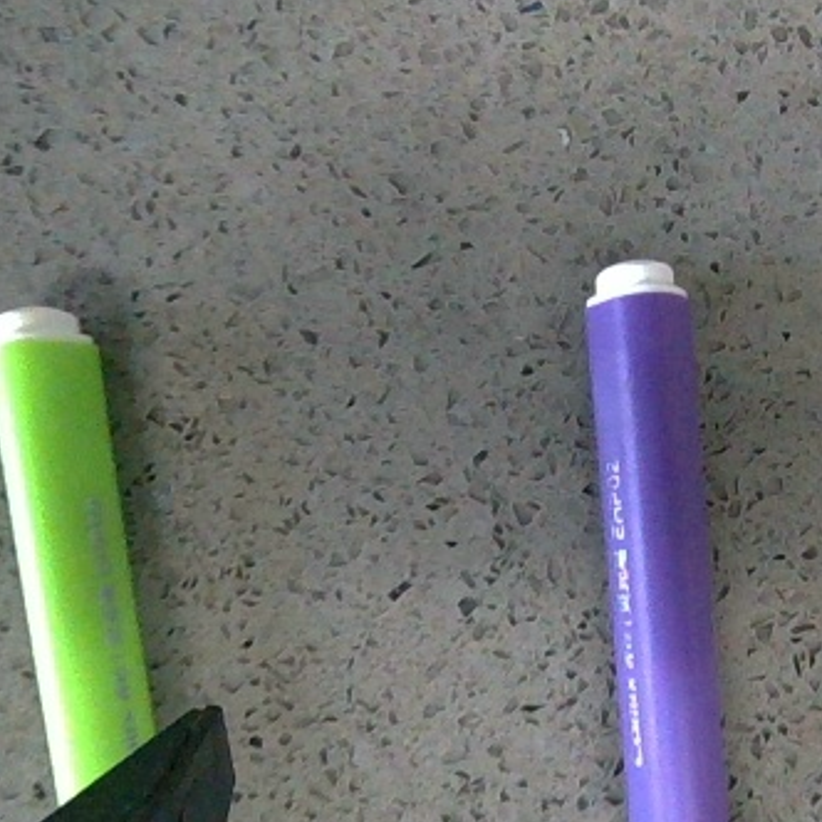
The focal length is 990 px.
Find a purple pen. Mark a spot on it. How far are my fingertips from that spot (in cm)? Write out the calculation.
Where the fingertips would meet: at (616, 752), depth: about 10.2 cm
Purple pen: at (637, 318), depth: about 14.1 cm
Forward = object depth - fingertip depth = 14.1 - 10.2 = 3.9 cm
Right of the fingertips: about 0.7 cm
Down from the fingertips: about -5.4 cm
Total distance = sqrt(forward^2 + right^2 + down^2) = sqrt(3.9^2 + 0.7^2 + (-5.4)^2) = 6.7 cm
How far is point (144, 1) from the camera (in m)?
0.15
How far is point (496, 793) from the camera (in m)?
0.15
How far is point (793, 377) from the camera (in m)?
0.15
